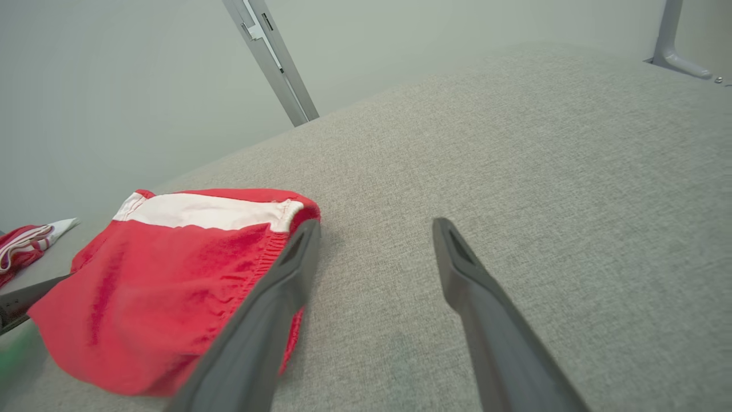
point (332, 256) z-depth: 19.7 cm
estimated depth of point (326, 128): 36.9 cm
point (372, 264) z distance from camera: 18.1 cm
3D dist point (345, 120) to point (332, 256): 22.2 cm
